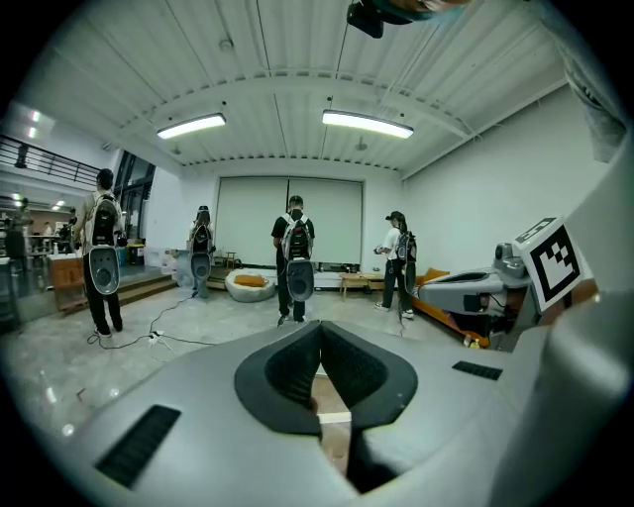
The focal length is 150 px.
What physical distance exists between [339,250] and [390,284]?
160.3cm

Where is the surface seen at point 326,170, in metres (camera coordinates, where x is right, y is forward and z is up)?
(0.250, 3.332, 1.948)

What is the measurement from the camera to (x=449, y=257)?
7.116ft

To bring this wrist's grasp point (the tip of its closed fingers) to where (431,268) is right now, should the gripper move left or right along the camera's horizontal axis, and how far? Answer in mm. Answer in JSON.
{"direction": "right", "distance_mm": 2162}

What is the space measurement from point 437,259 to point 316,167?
334.8 centimetres

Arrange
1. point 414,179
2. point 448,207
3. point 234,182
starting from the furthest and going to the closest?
1. point 234,182
2. point 414,179
3. point 448,207

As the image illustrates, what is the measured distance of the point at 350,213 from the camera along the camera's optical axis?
11.910 feet

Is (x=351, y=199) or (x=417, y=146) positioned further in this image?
(x=351, y=199)

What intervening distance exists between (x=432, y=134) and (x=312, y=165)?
8.496 ft

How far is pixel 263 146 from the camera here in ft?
8.774

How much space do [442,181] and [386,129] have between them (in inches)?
65.02

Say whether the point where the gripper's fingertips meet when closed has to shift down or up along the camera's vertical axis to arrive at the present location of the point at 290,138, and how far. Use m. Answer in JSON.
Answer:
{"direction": "up", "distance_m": 2.241}

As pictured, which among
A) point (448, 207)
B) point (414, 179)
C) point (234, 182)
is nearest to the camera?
point (448, 207)

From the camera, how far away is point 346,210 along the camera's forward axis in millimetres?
3623

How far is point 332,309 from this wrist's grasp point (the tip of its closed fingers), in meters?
2.516

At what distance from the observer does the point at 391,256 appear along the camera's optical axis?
2302 mm

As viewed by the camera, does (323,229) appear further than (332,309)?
Yes

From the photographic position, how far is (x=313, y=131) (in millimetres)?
2235

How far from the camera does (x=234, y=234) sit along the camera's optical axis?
138.42 inches

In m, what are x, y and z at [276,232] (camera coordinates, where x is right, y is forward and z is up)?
(-0.501, 1.858, 0.244)

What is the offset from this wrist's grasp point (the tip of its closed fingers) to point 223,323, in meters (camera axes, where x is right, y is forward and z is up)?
(-1.243, 1.575, -0.911)

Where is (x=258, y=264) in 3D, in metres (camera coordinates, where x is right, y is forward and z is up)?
(-1.460, 3.597, -0.345)

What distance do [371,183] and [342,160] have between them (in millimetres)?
928

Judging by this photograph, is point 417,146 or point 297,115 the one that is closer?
point 297,115

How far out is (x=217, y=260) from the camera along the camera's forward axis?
10.917 feet

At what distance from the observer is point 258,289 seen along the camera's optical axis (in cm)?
257.1

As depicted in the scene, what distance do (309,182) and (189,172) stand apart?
133.87 inches
